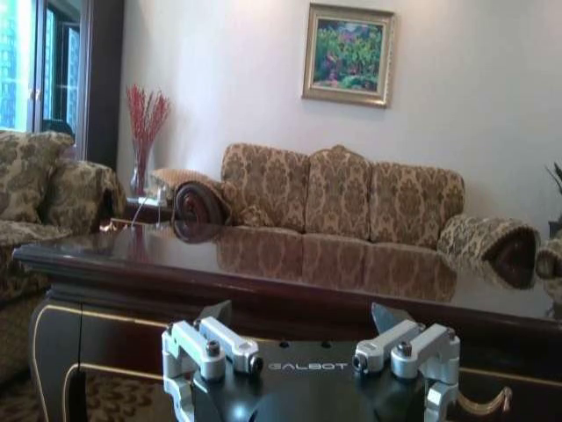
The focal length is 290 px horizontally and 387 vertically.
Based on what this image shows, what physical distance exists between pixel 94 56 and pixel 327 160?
2.144 metres

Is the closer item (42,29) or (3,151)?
(3,151)

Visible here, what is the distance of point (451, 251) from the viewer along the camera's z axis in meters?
2.022

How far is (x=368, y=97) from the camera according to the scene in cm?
267.1

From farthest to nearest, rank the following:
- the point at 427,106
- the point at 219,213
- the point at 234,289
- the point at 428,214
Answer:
1. the point at 427,106
2. the point at 428,214
3. the point at 219,213
4. the point at 234,289

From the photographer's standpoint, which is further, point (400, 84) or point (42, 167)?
point (400, 84)

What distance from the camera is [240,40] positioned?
2.749 m

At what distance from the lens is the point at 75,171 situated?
1.364 m

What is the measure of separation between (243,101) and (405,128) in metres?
1.540

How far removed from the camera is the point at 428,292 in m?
0.649

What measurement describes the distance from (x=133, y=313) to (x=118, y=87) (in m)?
2.759

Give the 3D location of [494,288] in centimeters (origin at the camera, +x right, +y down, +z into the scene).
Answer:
(58.2, 15.6, 78.5)

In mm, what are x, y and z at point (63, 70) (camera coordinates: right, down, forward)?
(-1933, -935, 2474)

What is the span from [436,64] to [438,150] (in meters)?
0.597

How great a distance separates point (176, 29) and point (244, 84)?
792mm

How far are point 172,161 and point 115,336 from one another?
2.361 metres

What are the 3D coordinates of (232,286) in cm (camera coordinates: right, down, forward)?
(-10.7, 11.1, 58.4)

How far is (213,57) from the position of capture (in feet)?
9.081

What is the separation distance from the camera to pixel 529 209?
2.582m

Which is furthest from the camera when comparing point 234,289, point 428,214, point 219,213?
point 428,214

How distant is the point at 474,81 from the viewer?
8.563 ft

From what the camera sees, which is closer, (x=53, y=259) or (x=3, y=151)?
(x=53, y=259)

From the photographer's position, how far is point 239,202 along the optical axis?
2.029m
